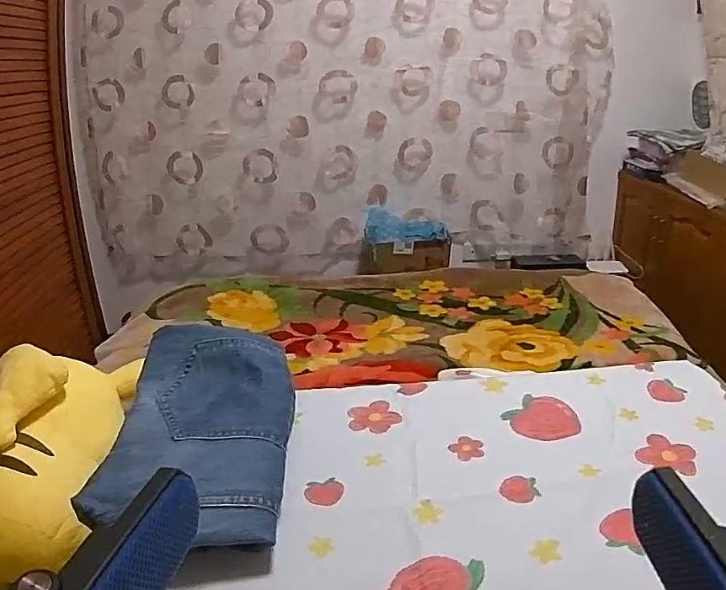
Depth-wise, which is further back, the yellow plush toy located at (21,466) or point (233,289)?
Point (233,289).
Which is nearer to the camera, would you say: point (214,411) or point (671,185)?
Point (214,411).
what is distance between point (376,236) and the yellow plush toy located at (21,466)
Answer in centimetres. Roughly is fine. Spell it out.
One hundred sixty-eight centimetres.
distance from camera to point (510,172), in centimetres? Roughly is fine. Spell it out.
Two hundred eight centimetres.
Distance of point (523,302) from the lens, in centimetres? Roughly is fine. Spell it out.
One hundred thirty-five centimetres.
What's the depth to point (376,236), in centimetres? Roughly is fine. Spell it out.
Two hundred seven centimetres.
Estimate how far from the lens point (15,135) is. Answer in centimetres. Roughly is fine. Spell it out.
Eighty-seven centimetres.
